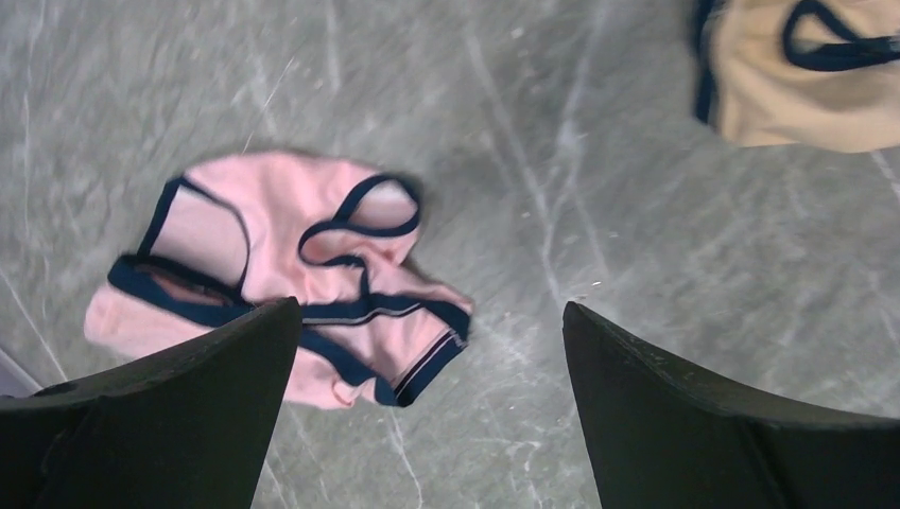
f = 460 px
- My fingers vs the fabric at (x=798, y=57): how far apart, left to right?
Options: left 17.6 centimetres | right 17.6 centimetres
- right 17.6 centimetres
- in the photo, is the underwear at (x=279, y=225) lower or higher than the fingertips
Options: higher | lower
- higher
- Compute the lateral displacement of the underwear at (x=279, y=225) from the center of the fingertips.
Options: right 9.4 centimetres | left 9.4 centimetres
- left 9.4 centimetres
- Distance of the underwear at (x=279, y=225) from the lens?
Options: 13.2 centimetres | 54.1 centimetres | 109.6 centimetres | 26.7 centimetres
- 26.7 centimetres
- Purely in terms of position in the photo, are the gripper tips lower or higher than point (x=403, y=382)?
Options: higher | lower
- higher
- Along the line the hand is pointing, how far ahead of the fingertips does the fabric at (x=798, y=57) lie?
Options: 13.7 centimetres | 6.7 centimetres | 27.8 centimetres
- 13.7 centimetres
